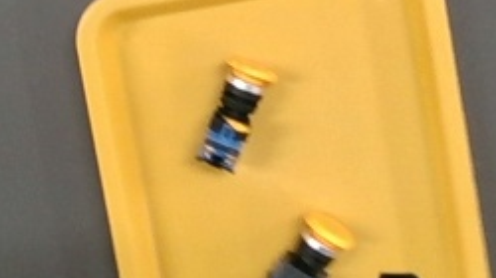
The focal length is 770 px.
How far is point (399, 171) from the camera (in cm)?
57.8
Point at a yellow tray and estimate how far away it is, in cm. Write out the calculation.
Pixel: (356, 138)
Opposite edges: (110, 222), (469, 159)
Size in pixels = √((469 - 110)² + (222 - 159)²) = 364 px
Actual size ≈ 26.6 cm
Depth = focal length × actual size / size in pixels = 770 × 26.6 / 364 = 56.3 cm
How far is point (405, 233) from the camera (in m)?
0.580
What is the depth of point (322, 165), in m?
0.582
